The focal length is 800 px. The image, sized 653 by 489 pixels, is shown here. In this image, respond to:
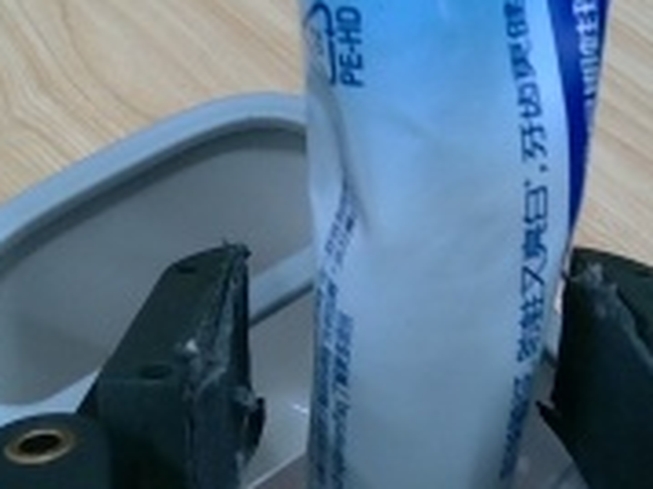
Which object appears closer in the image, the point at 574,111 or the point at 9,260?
the point at 574,111

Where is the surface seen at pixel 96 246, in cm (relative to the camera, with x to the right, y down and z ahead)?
(-3.8, 0.0, 13.2)

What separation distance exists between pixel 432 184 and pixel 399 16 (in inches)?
0.57

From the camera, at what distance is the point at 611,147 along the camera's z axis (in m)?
0.281

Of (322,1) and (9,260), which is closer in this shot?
(322,1)

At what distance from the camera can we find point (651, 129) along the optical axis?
0.285m

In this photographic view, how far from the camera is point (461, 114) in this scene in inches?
2.67

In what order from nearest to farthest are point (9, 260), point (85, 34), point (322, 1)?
1. point (322, 1)
2. point (9, 260)
3. point (85, 34)

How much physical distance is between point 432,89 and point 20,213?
7.8cm

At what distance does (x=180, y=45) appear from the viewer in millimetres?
306

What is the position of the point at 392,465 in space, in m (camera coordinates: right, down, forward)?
(0.007, 0.023, 0.082)

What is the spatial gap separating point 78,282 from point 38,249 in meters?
0.011

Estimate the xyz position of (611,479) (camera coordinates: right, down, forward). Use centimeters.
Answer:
(3.2, 2.6, 8.6)

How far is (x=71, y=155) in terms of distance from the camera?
0.906 ft

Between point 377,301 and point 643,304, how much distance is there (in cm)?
3.2

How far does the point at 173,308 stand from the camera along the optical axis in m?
0.088

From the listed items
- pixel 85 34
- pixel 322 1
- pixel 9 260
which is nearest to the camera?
pixel 322 1

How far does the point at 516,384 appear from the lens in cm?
7.1

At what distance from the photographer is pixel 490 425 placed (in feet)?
0.249

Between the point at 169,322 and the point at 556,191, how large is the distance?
42 mm

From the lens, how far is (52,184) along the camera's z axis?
0.124 m

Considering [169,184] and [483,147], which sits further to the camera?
[169,184]
